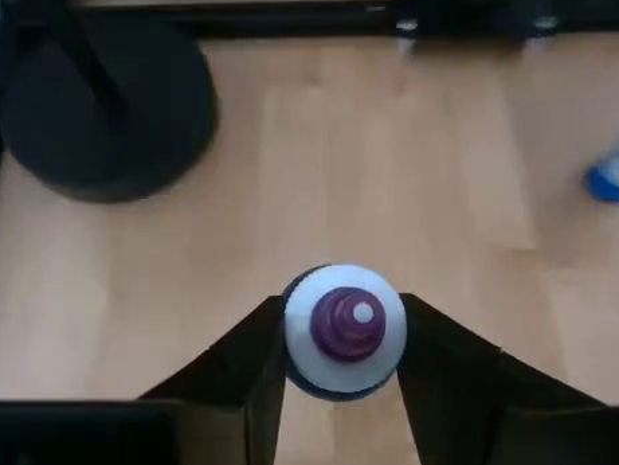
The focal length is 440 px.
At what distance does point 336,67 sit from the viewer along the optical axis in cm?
34.7

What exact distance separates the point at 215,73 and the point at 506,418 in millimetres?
340

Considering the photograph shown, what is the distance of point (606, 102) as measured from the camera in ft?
1.093

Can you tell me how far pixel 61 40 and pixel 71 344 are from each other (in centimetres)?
18.2

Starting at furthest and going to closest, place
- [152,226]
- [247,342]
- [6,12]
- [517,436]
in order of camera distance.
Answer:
[6,12] → [152,226] → [247,342] → [517,436]

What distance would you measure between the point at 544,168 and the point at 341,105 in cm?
15.3

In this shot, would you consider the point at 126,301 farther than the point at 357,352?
Yes

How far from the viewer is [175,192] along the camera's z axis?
304 millimetres

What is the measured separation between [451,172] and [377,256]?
0.084 metres

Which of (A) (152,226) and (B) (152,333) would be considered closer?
(B) (152,333)

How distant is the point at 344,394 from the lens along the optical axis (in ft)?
0.305

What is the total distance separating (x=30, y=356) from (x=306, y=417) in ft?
0.567

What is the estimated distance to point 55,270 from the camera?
0.283 m

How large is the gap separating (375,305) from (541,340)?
0.222m

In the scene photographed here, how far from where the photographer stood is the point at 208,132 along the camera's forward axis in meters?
0.313

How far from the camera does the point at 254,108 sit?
33.2 cm

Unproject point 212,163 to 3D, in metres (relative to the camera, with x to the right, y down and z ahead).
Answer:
(-0.070, -0.050, 0.313)

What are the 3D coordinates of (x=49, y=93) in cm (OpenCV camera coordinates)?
(-18.8, -10.0, 31.0)

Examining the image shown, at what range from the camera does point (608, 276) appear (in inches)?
11.03

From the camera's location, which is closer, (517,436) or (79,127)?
(517,436)

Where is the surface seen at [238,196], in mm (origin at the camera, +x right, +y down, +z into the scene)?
(-50, -25, 303)

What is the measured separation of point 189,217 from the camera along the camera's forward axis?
0.297 metres

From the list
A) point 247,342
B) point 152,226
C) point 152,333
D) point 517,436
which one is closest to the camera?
point 517,436
